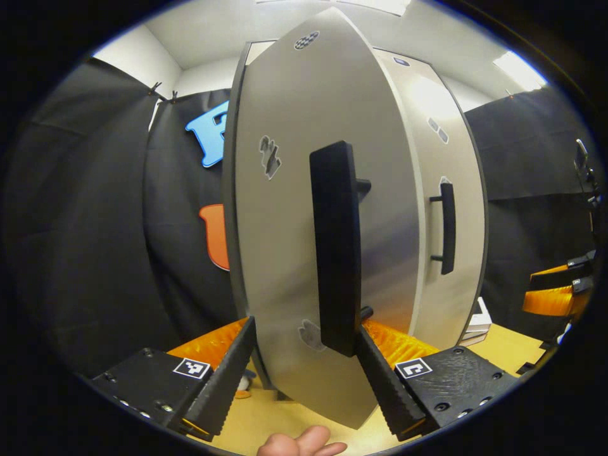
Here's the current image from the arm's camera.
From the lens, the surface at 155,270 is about 63.9 cm away.
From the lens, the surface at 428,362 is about 5.2 cm away.
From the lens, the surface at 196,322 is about 71.9 cm away.
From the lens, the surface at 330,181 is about 9.6 cm away.
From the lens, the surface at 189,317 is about 70.8 cm away.
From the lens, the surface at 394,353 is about 6.8 cm away.
